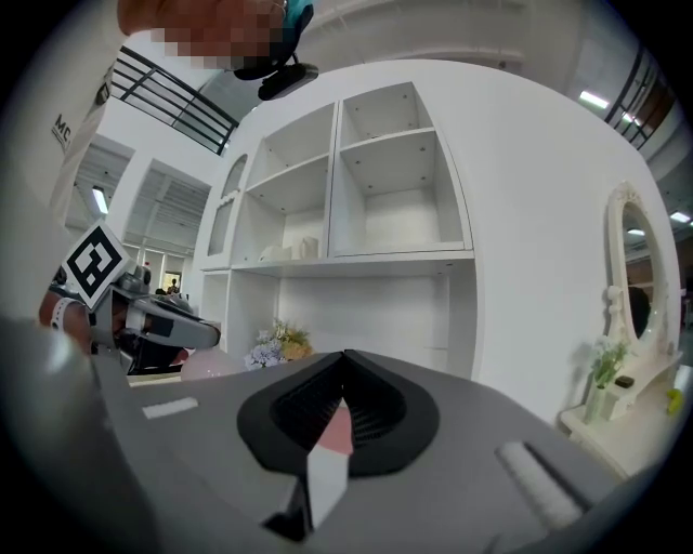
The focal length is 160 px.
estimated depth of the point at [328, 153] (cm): 48.1
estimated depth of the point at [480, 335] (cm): 25.1
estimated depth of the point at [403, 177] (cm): 55.9
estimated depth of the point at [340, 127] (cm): 48.7
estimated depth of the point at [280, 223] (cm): 83.4
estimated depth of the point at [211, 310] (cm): 72.3
